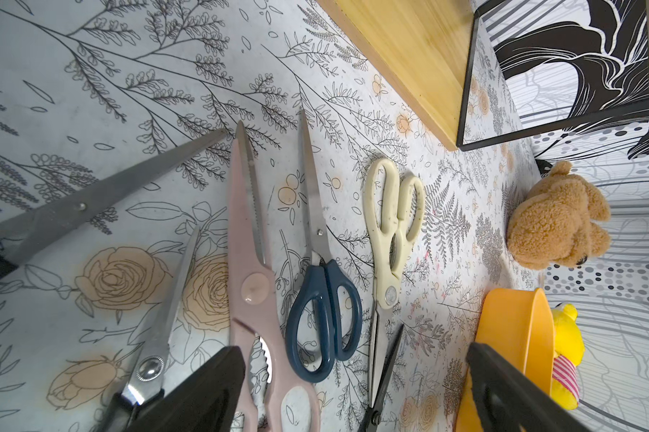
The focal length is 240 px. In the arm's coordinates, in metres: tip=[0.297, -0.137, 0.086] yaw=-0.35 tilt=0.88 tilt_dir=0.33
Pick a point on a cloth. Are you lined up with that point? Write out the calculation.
Cloth: pixel (123, 76)
Spot straight below the gripper: (272, 311)
Gap right in the image ~ -0.067 m
Gap up in the image ~ 0.111 m
Image right, in the arm's axes = (cos(yaw), sin(yaw)) = (cos(-0.35), sin(-0.35)) = (0.939, -0.343)
Image up, in the arm's axes = (-sin(yaw), cos(yaw)) = (0.343, 0.939)
Move = gap right * image right + gap up * image up = -0.067 * (0.939, -0.343) + 0.111 * (0.343, 0.939) = (-0.025, 0.127) m
Goal = tip + move = (0.297, -0.137) + (-0.025, 0.127) = (0.272, -0.010) m
Distance to move = sqrt((-0.025)**2 + 0.127**2) = 0.129 m
Lined up (within 0.02 m)? 0.129 >= 0.02, so no
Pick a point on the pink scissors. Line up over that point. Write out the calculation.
Pink scissors: pixel (251, 275)
Spot straight below the gripper: (272, 311)
Gap right in the image ~ -0.013 m
Gap up in the image ~ 0.022 m
Image right, in the arm's axes = (cos(yaw), sin(yaw)) = (cos(-0.35), sin(-0.35)) = (0.939, -0.343)
Image up, in the arm's axes = (-sin(yaw), cos(yaw)) = (0.343, 0.939)
Move = gap right * image right + gap up * image up = -0.013 * (0.939, -0.343) + 0.022 * (0.343, 0.939) = (-0.005, 0.025) m
Goal = tip + move = (0.297, -0.137) + (-0.005, 0.025) = (0.292, -0.112) m
Distance to move = sqrt((-0.005)**2 + 0.025**2) = 0.025 m
Lined up already (within 0.02 m)? 0.025 >= 0.02, so no
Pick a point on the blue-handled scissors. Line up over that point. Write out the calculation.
Blue-handled scissors: pixel (325, 277)
Spot straight below the gripper: (272, 311)
Gap right in the image ~ 0.039 m
Gap up in the image ~ 0.014 m
Image right, in the arm's axes = (cos(yaw), sin(yaw)) = (cos(-0.35), sin(-0.35)) = (0.939, -0.343)
Image up, in the arm's axes = (-sin(yaw), cos(yaw)) = (0.343, 0.939)
Move = gap right * image right + gap up * image up = 0.039 * (0.939, -0.343) + 0.014 * (0.343, 0.939) = (0.041, 0.000) m
Goal = tip + move = (0.297, -0.137) + (0.041, 0.000) = (0.338, -0.137) m
Distance to move = sqrt(0.041**2 + 0.000**2) = 0.041 m
Lined up already (within 0.02 m)? 0.041 >= 0.02, so no
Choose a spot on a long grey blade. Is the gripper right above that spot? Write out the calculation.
Long grey blade: pixel (244, 142)
Spot straight below the gripper: (272, 311)
Gap right in the image ~ -0.017 m
Gap up in the image ~ 0.092 m
Image right, in the arm's axes = (cos(yaw), sin(yaw)) = (cos(-0.35), sin(-0.35)) = (0.939, -0.343)
Image up, in the arm's axes = (-sin(yaw), cos(yaw)) = (0.343, 0.939)
Move = gap right * image right + gap up * image up = -0.017 * (0.939, -0.343) + 0.092 * (0.343, 0.939) = (0.016, 0.092) m
Goal = tip + move = (0.297, -0.137) + (0.016, 0.092) = (0.313, -0.045) m
Distance to move = sqrt(0.016**2 + 0.092**2) = 0.093 m
Lined up (within 0.02 m)? 0.093 >= 0.02, so no
